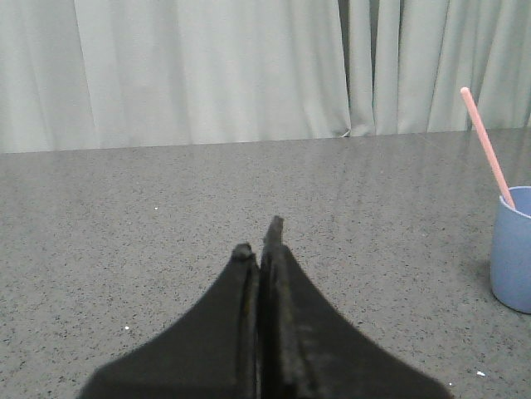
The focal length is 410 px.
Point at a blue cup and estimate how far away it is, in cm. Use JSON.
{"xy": [511, 240], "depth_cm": 37.2}
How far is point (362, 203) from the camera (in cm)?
60.3
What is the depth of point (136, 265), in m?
0.468
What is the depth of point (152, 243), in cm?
50.9
